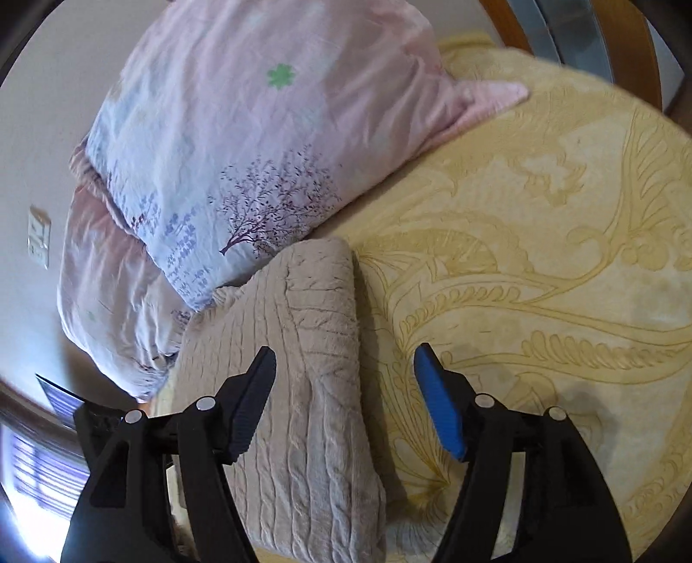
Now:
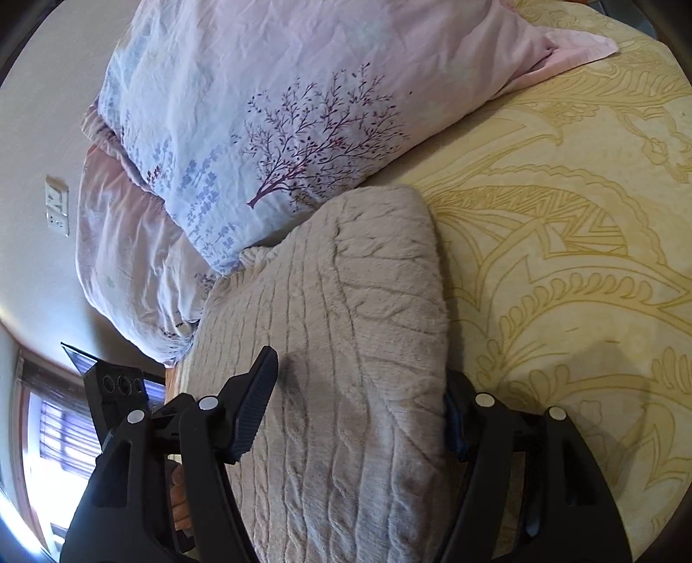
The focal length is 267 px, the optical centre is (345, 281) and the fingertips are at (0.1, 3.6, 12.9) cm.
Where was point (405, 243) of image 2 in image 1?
[330, 279]
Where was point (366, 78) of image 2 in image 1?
[308, 156]
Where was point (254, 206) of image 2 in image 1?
[225, 254]
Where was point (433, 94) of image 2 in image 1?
[358, 164]
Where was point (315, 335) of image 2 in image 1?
[274, 344]
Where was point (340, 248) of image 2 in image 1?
[289, 285]
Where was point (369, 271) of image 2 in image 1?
[307, 298]
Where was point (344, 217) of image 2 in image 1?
[292, 263]
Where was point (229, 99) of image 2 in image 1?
[206, 167]
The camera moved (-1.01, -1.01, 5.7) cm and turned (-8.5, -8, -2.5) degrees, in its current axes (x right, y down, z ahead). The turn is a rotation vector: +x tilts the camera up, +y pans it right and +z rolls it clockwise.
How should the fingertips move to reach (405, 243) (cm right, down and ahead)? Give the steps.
Same point in image 1: (330, 279)
Lens distortion: small
Corrected for the turn = (330, 279) rotated by (8.5, 8, 2.5) degrees = (368, 239)
Shift in x = 368 - 405 = -37 px
Pixels from centre = 368 - 345 = 23 px
Depth = (focal length * move right - pixels from centre * move ahead) / shift = (267 * (-1.01) - 23 * 5.7) / (-37) = (-269.67 - 131.1) / (-37) = -400.77 / (-37) = 10.8 cm
Right of the camera = (x - centre x) * depth / focal length = (405 - 345) * 10.8 / 267 = 2.4 cm
Down from the camera = (y - centre y) * depth / focal length = (243 - 281) * 10.8 / 267 = -1.5 cm
From the fingertips = (right, down, depth) - fingertips = (2.4, -1.5, 10.8) - (0.1, 3.6, 12.9) = (2.3, -5.1, -2.1) cm
Between the fingers? no
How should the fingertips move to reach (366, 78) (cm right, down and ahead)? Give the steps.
Same point in image 1: (308, 156)
Lens distortion: too large to triangulate
Estimated depth ≈ 12.2 cm
Right of the camera ≈ 1.3 cm
Down from the camera ≈ -11.8 cm
From the fingertips = (right, down, depth) - fingertips = (1.3, -11.8, 12.2) - (0.1, 3.6, 12.9) = (1.2, -15.4, -0.7) cm
Between the fingers? no
